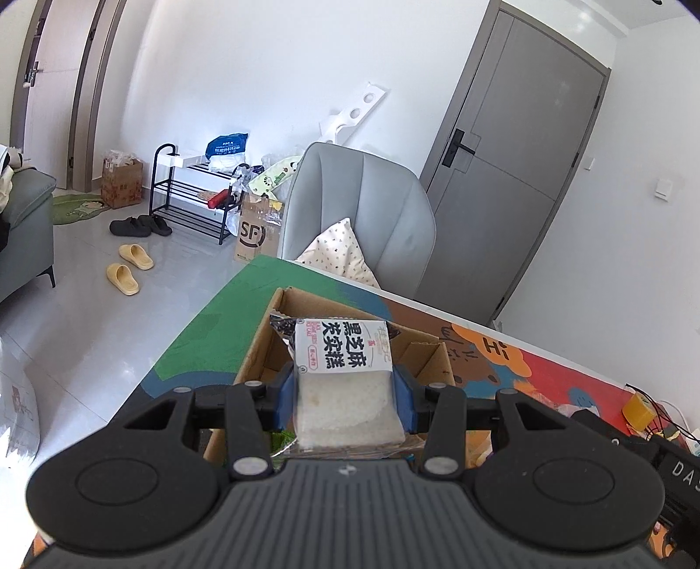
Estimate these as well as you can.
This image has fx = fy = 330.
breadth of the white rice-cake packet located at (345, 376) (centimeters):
3.8
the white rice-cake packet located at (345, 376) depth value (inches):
5.1
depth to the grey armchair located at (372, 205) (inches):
34.7
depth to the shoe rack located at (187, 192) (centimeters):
189.0
